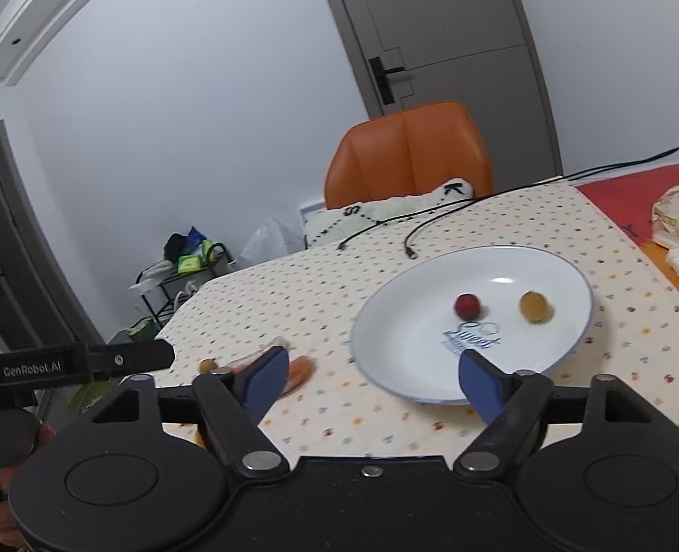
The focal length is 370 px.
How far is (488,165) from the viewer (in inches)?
29.90

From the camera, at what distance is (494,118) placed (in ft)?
5.040

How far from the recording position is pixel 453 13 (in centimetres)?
132.6

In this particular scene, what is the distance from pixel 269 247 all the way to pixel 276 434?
1.509 meters

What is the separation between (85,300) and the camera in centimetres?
236.0

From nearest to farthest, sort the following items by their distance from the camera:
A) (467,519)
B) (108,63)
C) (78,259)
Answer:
(467,519) → (108,63) → (78,259)

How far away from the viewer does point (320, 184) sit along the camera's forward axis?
6.016ft

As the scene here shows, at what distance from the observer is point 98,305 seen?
2.468 meters

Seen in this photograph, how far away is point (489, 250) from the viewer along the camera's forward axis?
0.353 meters

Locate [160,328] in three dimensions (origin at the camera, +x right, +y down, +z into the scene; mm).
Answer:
(-1140, 335, 2152)

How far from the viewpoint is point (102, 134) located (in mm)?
1846

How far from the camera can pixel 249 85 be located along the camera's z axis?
1.641 meters

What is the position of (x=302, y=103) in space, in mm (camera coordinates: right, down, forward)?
(-193, -827, 1654)

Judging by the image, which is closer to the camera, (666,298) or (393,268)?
(666,298)

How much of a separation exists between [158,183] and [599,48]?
7.286 ft

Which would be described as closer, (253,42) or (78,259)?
(253,42)

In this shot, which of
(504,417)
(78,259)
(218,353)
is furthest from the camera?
(78,259)

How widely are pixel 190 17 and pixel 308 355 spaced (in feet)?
6.414

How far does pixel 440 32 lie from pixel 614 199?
1.394 metres

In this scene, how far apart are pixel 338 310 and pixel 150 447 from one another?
38.5 cm

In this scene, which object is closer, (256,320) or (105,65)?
(256,320)

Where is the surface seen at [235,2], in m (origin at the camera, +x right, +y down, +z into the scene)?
(-0.555, -1.343, 1.433)

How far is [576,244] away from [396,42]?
1.489 meters
